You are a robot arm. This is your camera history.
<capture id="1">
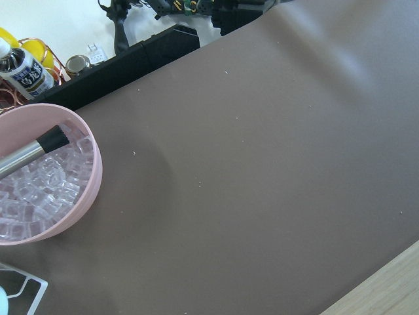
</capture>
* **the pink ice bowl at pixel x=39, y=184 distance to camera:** 423 millimeters
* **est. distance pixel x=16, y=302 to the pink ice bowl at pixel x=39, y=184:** 169 millimeters
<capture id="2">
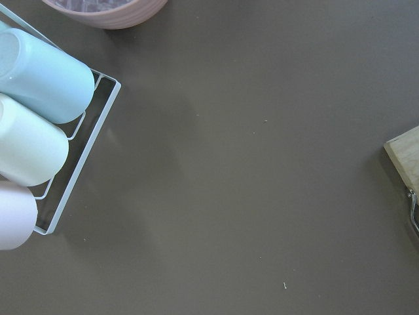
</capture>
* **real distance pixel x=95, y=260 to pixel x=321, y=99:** 360 millimeters
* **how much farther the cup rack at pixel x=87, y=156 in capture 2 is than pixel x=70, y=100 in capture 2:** 97 millimeters
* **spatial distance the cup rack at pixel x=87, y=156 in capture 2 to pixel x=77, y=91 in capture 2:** 120 millimeters
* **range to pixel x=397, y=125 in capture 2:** 378 millimeters
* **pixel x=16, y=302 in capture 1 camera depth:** 424 millimeters
